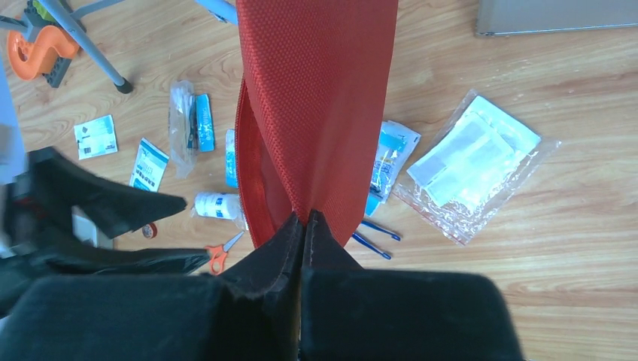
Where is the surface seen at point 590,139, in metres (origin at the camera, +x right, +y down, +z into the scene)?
(0.234, -0.033, 0.272)

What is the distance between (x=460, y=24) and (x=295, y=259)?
0.302 m

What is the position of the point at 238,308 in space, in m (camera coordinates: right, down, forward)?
(-0.011, 0.018, 0.045)

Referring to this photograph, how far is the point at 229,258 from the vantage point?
454 mm

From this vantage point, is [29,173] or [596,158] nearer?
[29,173]

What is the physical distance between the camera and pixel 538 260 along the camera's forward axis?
30.0 cm

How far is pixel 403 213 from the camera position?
13.62 inches

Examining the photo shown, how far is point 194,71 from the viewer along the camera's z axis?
17.08 inches

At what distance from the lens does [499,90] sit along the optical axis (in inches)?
11.55

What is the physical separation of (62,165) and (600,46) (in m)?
0.438

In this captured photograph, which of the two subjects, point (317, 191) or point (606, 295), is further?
point (606, 295)

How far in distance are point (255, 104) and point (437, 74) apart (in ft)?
0.843

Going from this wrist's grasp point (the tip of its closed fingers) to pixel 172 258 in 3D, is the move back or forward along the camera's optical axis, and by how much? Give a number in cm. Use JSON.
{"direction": "forward", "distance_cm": 9.9}

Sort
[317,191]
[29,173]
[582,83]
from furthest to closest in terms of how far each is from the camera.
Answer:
[582,83]
[29,173]
[317,191]

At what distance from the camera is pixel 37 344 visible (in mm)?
31

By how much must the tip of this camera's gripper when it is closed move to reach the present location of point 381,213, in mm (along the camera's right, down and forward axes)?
(79, 21, 207)

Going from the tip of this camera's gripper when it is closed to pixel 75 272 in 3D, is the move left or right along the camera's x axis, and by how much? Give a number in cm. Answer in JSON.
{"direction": "left", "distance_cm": 14.0}

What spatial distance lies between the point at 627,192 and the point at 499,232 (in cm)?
10.2

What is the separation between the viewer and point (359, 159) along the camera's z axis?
176 mm

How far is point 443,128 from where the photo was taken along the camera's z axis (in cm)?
31.7

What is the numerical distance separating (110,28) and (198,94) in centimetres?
20.0

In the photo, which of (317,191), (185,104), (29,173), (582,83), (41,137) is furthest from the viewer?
(41,137)

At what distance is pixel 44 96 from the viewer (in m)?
0.580

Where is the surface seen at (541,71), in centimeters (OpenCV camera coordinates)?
(19.7, -9.4, 27.9)

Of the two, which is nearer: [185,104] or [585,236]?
[585,236]

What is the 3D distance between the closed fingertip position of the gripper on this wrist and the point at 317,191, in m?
0.020
